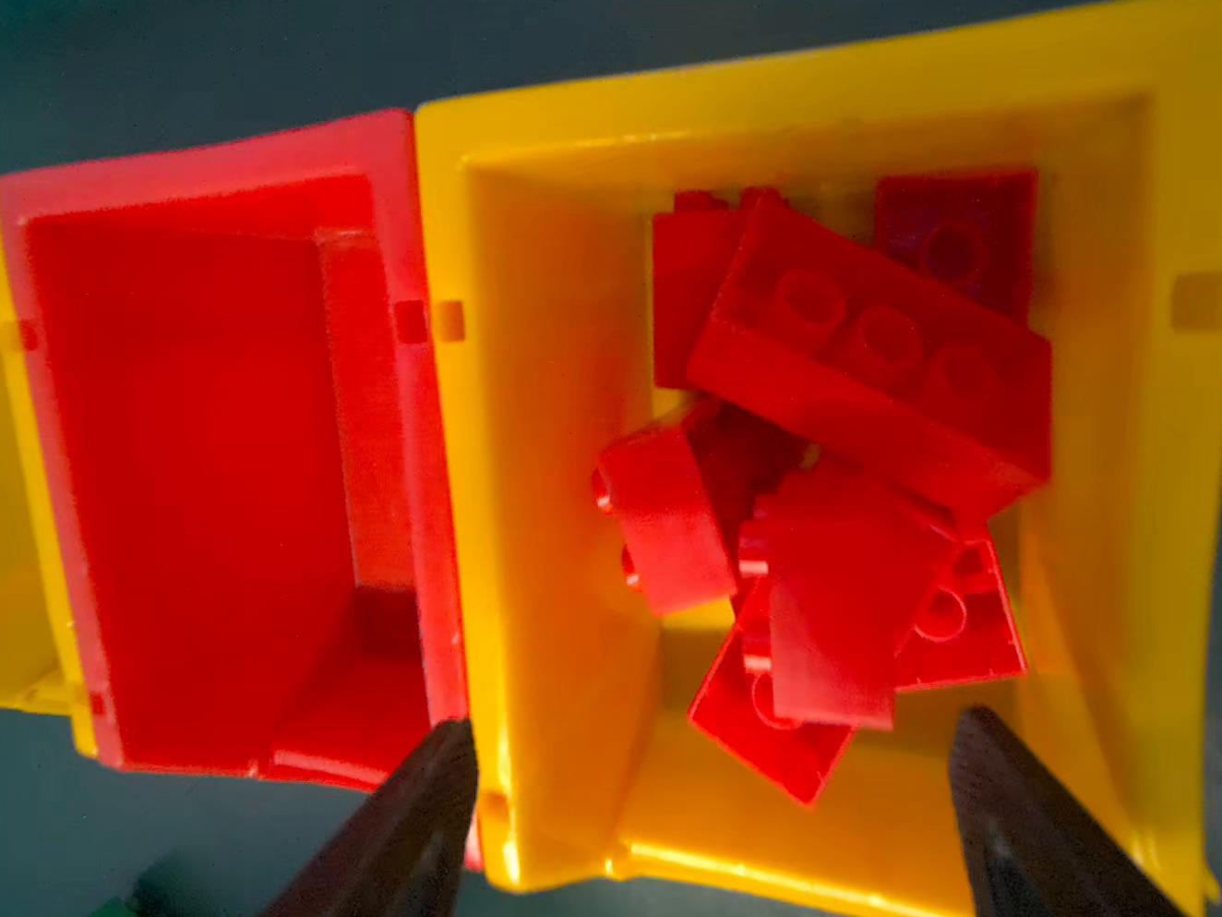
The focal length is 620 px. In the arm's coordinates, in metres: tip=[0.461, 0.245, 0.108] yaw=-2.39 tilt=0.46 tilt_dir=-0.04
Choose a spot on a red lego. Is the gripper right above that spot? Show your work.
Red lego: pixel (954, 224)
Where the gripper would land: (782, 548)
Offset right in the picture ≈ 0.039 m
Offset up in the picture ≈ 0.080 m
Picture right, in the arm's axes = (cos(yaw), sin(yaw)) = (cos(-2.39), sin(-2.39)) = (-0.731, -0.683)
Picture up, in the arm's axes = (-sin(yaw), cos(yaw)) = (0.683, -0.731)
Move = offset right × picture right + offset up × picture up = 0.039 × (-0.731, -0.683) + 0.080 × (0.683, -0.731) = (0.026, -0.085) m
Target = tip + move = (0.461, 0.245) + (0.026, -0.085) = (0.487, 0.160) m
Distance to move = √(0.026² + (-0.085)²) = 0.089 m
Lined up (within 0.02 m)? 0.089 ≥ 0.02, so no
